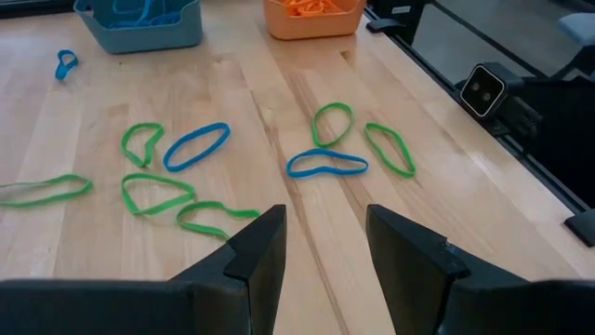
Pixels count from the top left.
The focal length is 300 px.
shift to point the gripper at the orange basket seen at (290, 27) (cm; positive means left and up) ... [+2, +10]
the teal basket seen at (178, 33) left/right of gripper ... left
the teal basket seen at (178, 33) forward distance from tips along the approach axis (cm) ... 35
gripper advance needed to reach the orange basket seen at (290, 27) (cm) ... 37
